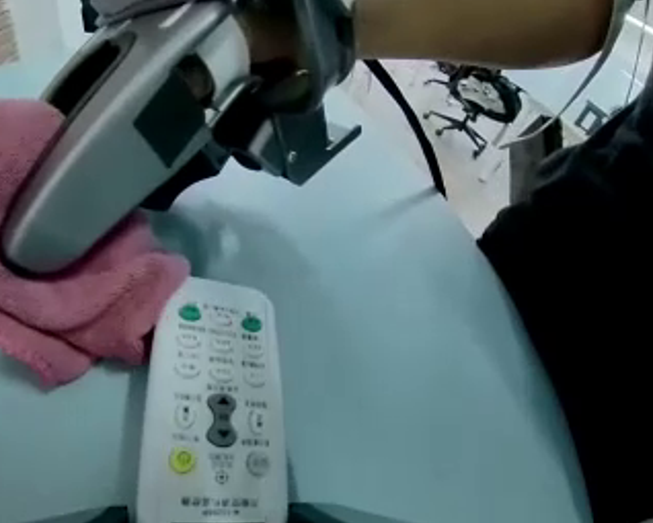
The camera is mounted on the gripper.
<question>i need the depth for the spot at x=469, y=275
Roughly is fine. Use a full sentence.</question>
<answer>The camera sees the spot at x=469, y=275 at a depth of 23 cm.</answer>
<question>Verify: the spot at x=343, y=439 has smaller depth from the camera than the spot at x=304, y=156.</question>
<answer>yes</answer>
<question>how far is it the spot at x=350, y=411 to the white remote control seen at x=216, y=456
Roughly is fine. Use a full sentence. (Use "missing" if it's out of view.)</question>
<answer>Taking depth into account, the spot at x=350, y=411 and the white remote control seen at x=216, y=456 are 7 cm apart.</answer>
